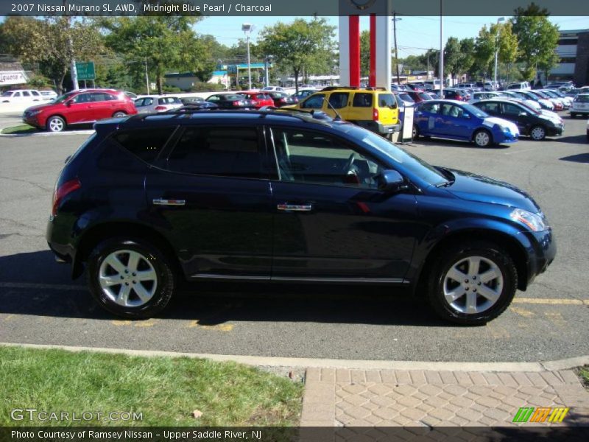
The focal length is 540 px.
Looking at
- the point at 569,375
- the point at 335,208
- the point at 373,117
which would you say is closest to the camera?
the point at 569,375

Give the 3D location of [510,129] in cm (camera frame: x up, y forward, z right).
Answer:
(321, 1878, 757)

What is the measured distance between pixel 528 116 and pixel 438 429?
2082 cm

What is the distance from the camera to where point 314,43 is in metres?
47.0

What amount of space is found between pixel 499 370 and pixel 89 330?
334cm

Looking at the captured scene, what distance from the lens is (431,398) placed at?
339 centimetres

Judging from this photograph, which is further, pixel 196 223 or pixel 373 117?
pixel 373 117

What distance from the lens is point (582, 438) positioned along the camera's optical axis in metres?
2.96

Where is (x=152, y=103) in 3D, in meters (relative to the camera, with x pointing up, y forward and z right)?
(5.99, 27.34, -7.27)

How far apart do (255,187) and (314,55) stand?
149 feet

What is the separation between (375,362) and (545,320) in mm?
1823

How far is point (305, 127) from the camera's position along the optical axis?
4.72m

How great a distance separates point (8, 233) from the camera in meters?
7.53

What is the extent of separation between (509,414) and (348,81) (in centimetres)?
2451

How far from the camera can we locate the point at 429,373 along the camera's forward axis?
3.74 meters

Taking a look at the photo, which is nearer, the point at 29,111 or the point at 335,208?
the point at 335,208

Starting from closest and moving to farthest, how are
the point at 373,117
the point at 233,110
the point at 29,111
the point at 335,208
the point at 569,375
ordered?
the point at 569,375
the point at 335,208
the point at 233,110
the point at 373,117
the point at 29,111

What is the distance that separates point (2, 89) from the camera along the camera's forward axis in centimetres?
6181

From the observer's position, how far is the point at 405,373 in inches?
147

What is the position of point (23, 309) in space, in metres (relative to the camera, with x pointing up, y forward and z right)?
(-0.84, 5.06, -2.56)

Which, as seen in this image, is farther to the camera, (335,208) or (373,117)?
(373,117)

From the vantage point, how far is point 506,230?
14.5ft

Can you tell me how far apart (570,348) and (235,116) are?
11.2 ft
